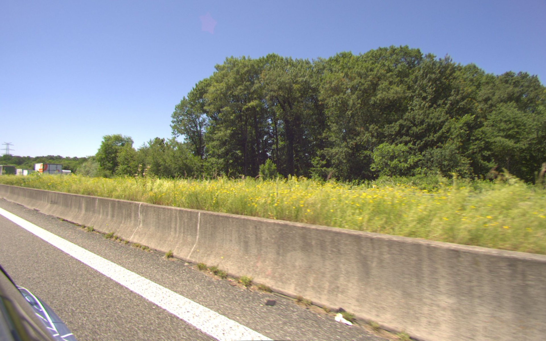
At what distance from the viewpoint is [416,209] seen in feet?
10.9

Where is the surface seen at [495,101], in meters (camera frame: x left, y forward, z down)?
(-37.49, 46.95, -10.96)

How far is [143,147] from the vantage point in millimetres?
60958

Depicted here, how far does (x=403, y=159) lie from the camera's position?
3439 centimetres

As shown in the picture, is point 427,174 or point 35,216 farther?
point 427,174

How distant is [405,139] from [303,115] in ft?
64.1

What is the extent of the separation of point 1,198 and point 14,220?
416 inches

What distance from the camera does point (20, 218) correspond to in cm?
927

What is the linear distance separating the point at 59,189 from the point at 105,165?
7162 centimetres

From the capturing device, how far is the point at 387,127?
150ft

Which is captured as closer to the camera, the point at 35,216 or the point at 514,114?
the point at 35,216

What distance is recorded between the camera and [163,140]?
78.4 meters

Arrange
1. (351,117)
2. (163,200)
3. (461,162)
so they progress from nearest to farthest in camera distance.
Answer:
(163,200) < (461,162) < (351,117)

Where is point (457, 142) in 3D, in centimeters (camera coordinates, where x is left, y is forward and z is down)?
(-2202, 3300, -305)

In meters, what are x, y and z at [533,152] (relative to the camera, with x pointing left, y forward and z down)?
(-34.20, 36.60, -2.15)

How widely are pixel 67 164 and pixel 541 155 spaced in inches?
2444

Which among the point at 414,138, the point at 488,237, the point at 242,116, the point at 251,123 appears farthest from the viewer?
the point at 251,123

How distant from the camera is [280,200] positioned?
4.89 metres

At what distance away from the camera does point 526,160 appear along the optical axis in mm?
40462

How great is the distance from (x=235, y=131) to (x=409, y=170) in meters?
30.2

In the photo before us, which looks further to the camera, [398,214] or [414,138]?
[414,138]

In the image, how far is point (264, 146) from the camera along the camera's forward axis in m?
66.6

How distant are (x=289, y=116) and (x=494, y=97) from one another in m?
34.1
